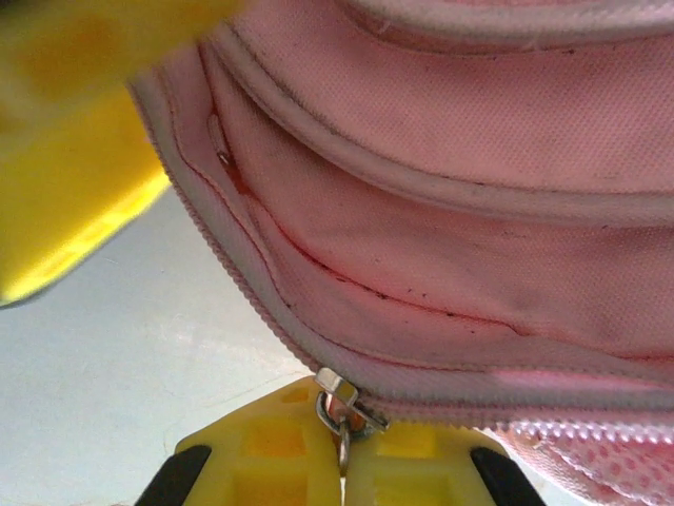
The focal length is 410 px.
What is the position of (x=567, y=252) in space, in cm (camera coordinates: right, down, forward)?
(4.1, 0.0, 7.2)

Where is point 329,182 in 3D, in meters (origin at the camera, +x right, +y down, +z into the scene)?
(-0.001, -0.014, 0.084)

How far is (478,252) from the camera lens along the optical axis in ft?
0.253

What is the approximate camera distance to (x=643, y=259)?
69 millimetres

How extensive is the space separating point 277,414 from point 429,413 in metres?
0.028

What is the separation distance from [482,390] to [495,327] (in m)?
0.016

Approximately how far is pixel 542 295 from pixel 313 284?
0.137 ft

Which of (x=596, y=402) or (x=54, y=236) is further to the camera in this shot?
(x=54, y=236)

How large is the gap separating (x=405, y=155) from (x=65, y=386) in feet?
0.547

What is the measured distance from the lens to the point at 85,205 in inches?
3.65

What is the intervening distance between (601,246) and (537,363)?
2.4cm

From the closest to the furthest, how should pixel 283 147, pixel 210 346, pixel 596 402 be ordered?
pixel 596 402, pixel 283 147, pixel 210 346

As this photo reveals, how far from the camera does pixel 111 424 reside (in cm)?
16.6

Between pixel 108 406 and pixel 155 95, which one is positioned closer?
pixel 155 95

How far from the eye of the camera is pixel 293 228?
3.29 inches

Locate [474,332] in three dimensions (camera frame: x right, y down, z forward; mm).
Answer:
(25, 15, 74)

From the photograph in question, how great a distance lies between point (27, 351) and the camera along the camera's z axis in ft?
0.541

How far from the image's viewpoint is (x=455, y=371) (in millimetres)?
66

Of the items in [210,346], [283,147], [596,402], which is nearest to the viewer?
[596,402]

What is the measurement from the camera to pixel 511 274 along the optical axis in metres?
0.075

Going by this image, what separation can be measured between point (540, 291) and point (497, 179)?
0.021 metres

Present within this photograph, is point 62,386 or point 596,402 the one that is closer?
point 596,402

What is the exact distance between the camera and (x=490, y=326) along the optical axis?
0.247ft
